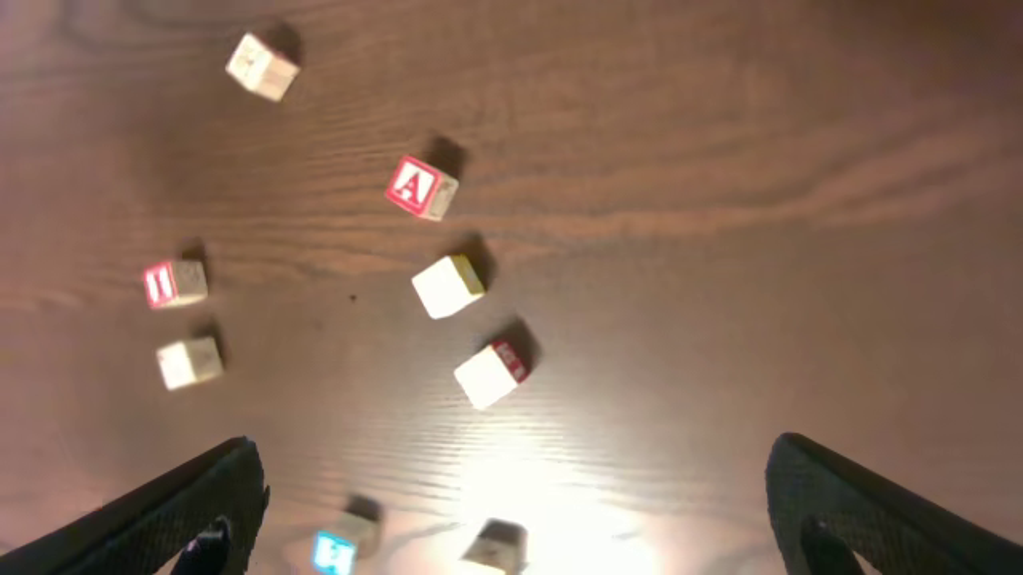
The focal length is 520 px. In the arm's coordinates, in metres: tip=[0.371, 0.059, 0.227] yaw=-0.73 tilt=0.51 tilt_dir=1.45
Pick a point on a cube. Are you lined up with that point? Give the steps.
Cube: at (421, 190)
Where the gripper would land: (627, 337)
Offset right in the picture ≈ -0.125 m
Offset up in the picture ≈ 0.091 m
Picture right, in the arm's axes = (cos(yaw), sin(yaw)) = (cos(-0.73), sin(-0.73)) = (0.745, -0.667)
Picture up, in the arm's axes = (-sin(yaw), cos(yaw)) = (0.667, 0.745)
Move = offset right * picture right + offset up * picture up = -0.125 * (0.745, -0.667) + 0.091 * (0.667, 0.745) = (-0.032, 0.151) m
New position = tip + move = (0.371, 0.059) + (-0.032, 0.151) = (0.339, 0.210) m
Distance to move = sqrt((-0.032)^2 + 0.151^2) = 0.154 m
Lined up (within 0.02 m)? 0.154 >= 0.02, so no
